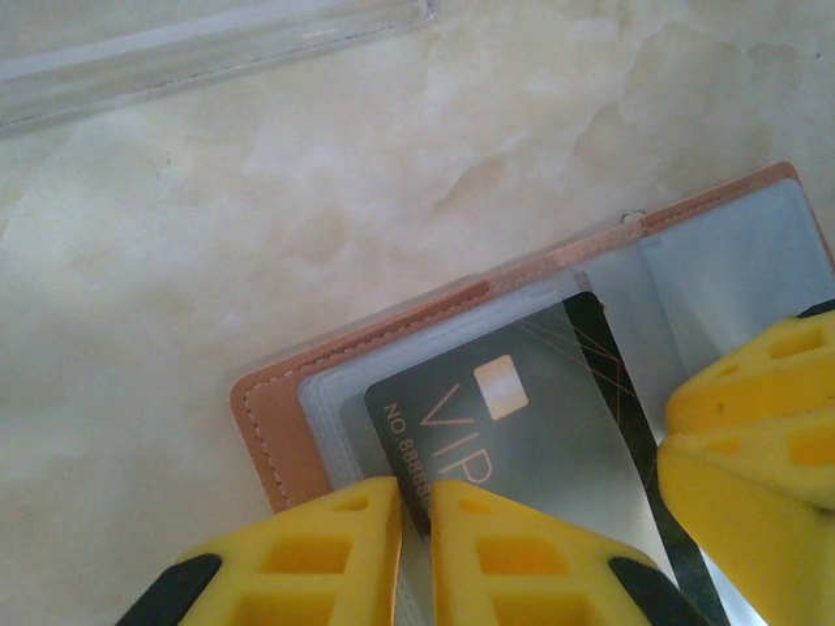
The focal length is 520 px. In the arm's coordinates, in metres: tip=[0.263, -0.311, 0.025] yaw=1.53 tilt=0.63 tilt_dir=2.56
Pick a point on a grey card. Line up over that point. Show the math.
Grey card: pixel (548, 437)
Spot straight below the gripper: (407, 500)
Offset right in the picture ≈ 0.031 m
Offset up in the picture ≈ 0.010 m
Picture right, in the arm's axes = (cos(yaw), sin(yaw)) = (cos(1.53), sin(1.53)) = (0.041, 0.999)
Picture up, in the arm's axes = (-sin(yaw), cos(yaw)) = (-0.999, 0.041)
Move = offset right × picture right + offset up × picture up = 0.031 × (0.041, 0.999) + 0.010 × (-0.999, 0.041) = (-0.009, 0.031) m
New position = tip + move = (0.263, -0.311) + (-0.009, 0.031) = (0.254, -0.280) m
Length of the move = √((-0.009)² + 0.031²) = 0.032 m
Lined up before the move (within 0.02 m)? 0.032 ≥ 0.02, so no
